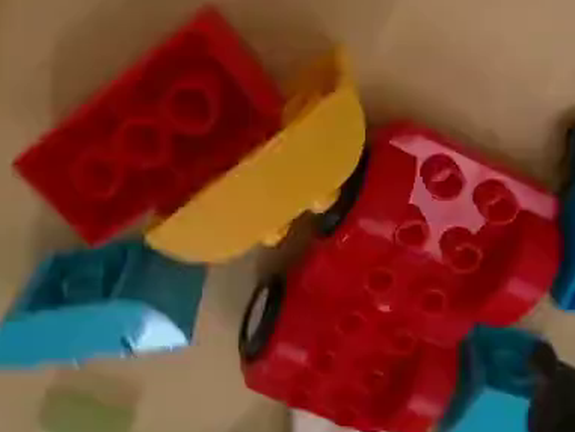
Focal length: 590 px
Operator: Operator question: is the red brick on the right of the gripper?
Robot: nope
Operator: how far ahead of the gripper tips is the red brick along its axis
Answer in a sentence.
Robot: Projected onto the approach axis, the distance from the fingertips to the red brick comes to 6 centimeters.
Operator: What forward advance puts the fingertips level with the yellow curved block? Answer in a sentence.
Robot: The forward distance from the fingertips along the approach axis to the yellow curved block is 6 centimeters.
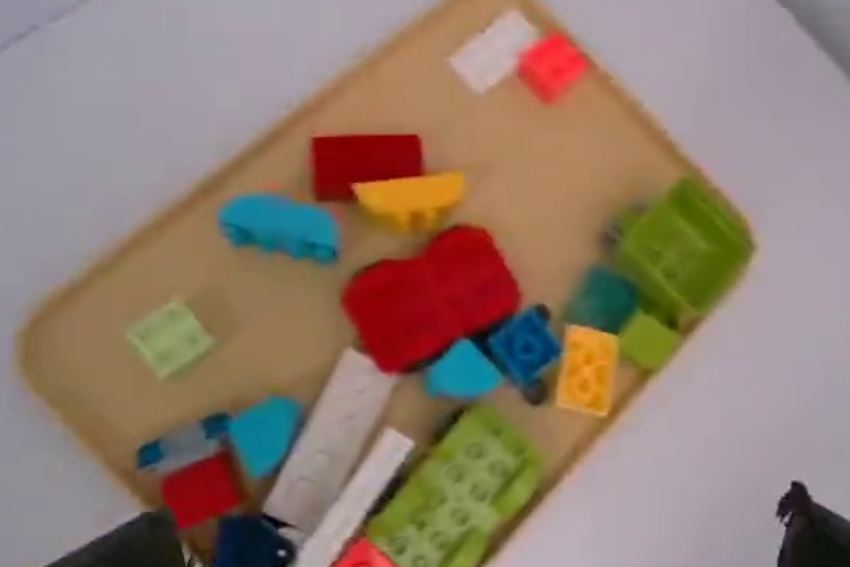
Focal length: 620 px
Operator: Operator question: is the yellow brick near column 586, row 372 on the right of the gripper?
Robot: yep
Operator: how far ahead of the gripper tips is the yellow brick near column 586, row 372 along its axis
Answer in a sentence.
Robot: Projected onto the approach axis, the distance from the fingertips to the yellow brick near column 586, row 372 comes to 24 centimeters.
Operator: What forward advance puts the fingertips level with the dark red brick near column 369, row 167? Answer in a sentence.
Robot: The forward distance from the fingertips along the approach axis to the dark red brick near column 369, row 167 is 28 centimeters.
